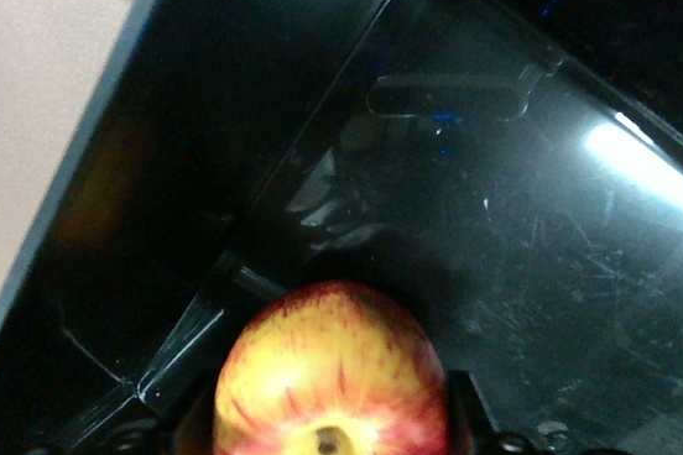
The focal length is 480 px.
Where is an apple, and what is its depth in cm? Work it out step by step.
Pixel: (330, 412)
Edges: (215, 398), (446, 398)
Span in the image = 446 − 215 = 231 px
True span ≈ 6.4 cm
Depth = focal length × true span ÷ span in the image = 480 × 6.4 ÷ 231 = 13.3 cm
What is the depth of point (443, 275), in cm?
17.3
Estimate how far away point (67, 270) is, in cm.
9.8
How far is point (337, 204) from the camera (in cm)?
17.2
